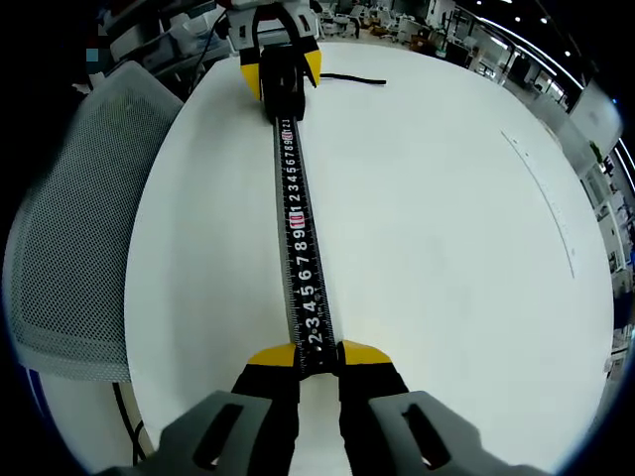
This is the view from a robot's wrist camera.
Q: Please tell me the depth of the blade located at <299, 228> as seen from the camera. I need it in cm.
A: Approx. 14.6 cm.
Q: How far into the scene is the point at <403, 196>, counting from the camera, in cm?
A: Approx. 17.2 cm.
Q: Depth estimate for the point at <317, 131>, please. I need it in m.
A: Approx. 0.203 m.
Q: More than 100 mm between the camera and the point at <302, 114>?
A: Yes.
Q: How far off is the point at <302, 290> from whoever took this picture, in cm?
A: Approx. 12.7 cm.
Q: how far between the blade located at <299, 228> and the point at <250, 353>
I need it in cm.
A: Approx. 9.4 cm.
